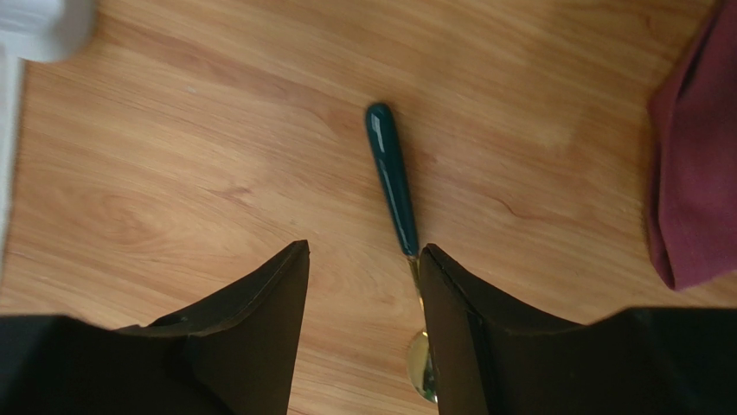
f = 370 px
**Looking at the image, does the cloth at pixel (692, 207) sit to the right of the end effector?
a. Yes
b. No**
a

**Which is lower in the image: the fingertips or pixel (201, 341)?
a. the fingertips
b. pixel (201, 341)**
b

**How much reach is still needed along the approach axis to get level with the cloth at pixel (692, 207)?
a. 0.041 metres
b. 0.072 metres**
a

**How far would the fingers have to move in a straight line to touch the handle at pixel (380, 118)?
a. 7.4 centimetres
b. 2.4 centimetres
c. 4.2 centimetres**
a

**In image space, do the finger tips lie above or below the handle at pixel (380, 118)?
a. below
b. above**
a

